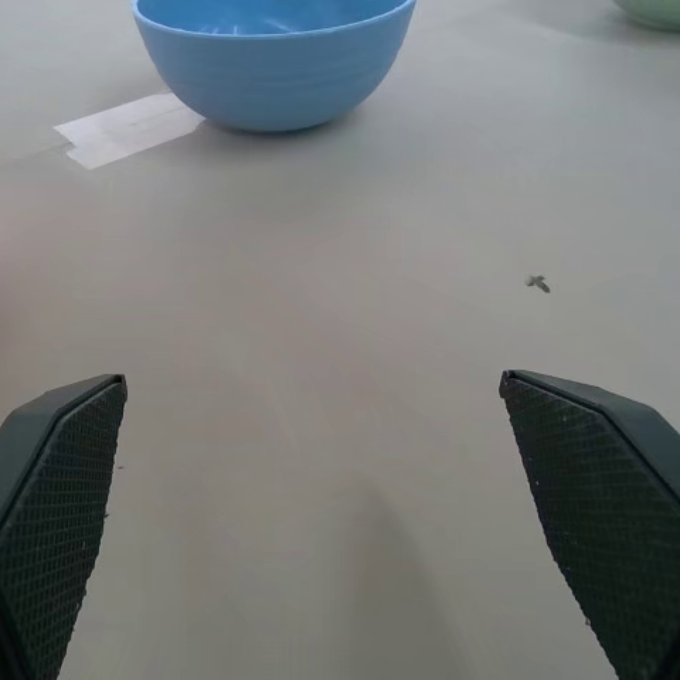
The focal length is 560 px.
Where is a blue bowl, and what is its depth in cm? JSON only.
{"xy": [271, 58], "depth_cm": 22.9}
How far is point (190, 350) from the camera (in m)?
0.189
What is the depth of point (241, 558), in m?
0.131
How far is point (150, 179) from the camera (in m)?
0.279
